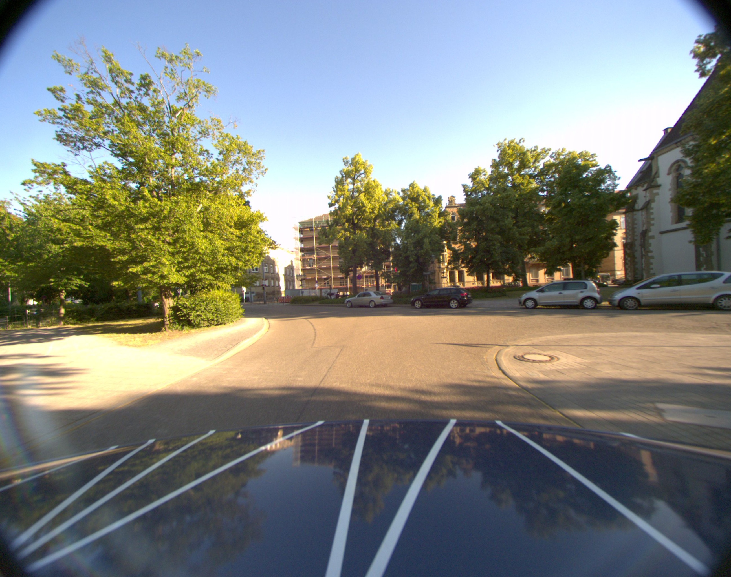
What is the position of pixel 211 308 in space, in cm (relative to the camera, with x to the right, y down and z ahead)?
(-688, 77, 1138)

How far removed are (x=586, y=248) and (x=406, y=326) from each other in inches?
504

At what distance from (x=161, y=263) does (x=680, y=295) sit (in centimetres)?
1931

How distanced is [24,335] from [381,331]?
64.3 feet

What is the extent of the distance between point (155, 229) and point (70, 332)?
38.6ft

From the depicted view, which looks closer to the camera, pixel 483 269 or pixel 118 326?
pixel 118 326

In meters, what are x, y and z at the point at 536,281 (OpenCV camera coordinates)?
(32.66, -1.88, 49.53)

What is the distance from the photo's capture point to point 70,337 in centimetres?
1229

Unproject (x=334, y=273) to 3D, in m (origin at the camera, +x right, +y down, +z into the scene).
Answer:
(-6.55, -3.47, 51.27)

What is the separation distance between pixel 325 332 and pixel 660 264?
31310 mm

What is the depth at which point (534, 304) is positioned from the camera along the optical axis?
1386 cm

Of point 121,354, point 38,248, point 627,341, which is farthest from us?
point 38,248

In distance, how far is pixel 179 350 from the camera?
26.6 feet

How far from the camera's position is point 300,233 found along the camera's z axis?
179ft

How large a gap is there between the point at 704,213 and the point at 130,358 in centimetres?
2715

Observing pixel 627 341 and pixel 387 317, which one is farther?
pixel 387 317

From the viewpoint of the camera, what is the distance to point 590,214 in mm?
16529

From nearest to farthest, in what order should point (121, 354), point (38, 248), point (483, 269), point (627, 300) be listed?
point (121, 354), point (627, 300), point (38, 248), point (483, 269)

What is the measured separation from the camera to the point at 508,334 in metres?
8.51

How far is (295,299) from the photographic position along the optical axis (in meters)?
34.5

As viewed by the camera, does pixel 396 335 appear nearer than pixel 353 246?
Yes

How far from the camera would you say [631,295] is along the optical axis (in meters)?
11.4

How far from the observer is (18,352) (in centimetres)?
888
